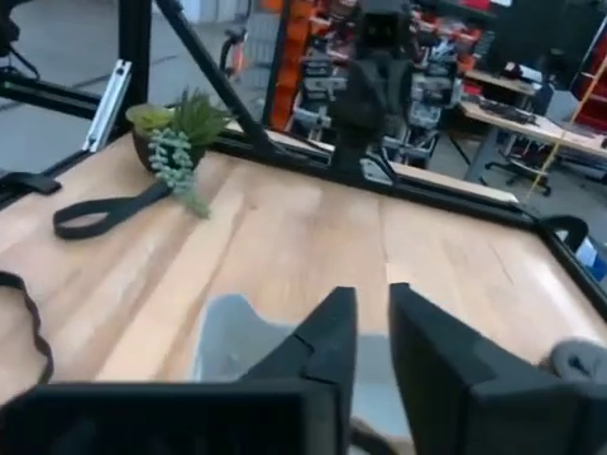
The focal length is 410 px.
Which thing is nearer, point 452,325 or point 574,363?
point 452,325

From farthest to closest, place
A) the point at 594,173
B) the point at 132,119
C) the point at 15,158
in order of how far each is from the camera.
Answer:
the point at 594,173, the point at 15,158, the point at 132,119

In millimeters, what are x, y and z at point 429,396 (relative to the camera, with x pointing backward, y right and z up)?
(-70, 22, -30)

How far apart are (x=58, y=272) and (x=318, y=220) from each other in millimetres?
311

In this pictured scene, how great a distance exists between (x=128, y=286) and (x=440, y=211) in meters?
0.512

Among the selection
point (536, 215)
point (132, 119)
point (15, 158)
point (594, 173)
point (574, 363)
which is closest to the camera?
point (574, 363)

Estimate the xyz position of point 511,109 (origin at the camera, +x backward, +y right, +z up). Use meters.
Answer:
(-2.482, 1.311, 0.744)

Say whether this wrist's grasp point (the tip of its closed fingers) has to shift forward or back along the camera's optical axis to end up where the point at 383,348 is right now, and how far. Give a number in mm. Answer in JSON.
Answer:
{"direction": "forward", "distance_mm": 216}

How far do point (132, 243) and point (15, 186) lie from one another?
0.161m

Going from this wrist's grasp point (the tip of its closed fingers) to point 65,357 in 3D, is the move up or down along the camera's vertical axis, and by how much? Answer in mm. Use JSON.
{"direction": "down", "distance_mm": 76}

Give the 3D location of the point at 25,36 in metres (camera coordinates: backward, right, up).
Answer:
(-3.489, -2.266, 1.570)

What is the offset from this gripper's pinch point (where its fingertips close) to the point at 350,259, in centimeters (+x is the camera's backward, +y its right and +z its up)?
(-39.6, 4.2, -2.1)

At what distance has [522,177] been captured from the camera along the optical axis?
11.230ft

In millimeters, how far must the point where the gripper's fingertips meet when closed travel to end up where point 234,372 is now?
239

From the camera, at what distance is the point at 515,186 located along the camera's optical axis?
3377 millimetres

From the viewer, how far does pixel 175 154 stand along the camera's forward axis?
1.734 feet

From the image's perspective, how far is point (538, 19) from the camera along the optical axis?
372.4 centimetres

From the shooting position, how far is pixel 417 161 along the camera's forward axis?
7.456ft

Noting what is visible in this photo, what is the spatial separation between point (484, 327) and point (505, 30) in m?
4.275

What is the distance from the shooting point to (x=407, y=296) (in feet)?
0.304

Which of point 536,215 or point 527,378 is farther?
point 536,215

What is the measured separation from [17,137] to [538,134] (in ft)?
9.382

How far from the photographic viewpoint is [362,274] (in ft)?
1.586

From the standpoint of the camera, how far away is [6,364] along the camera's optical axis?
295 millimetres

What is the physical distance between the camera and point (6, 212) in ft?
1.428

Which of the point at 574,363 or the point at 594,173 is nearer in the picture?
the point at 574,363

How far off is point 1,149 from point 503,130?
266.9 centimetres
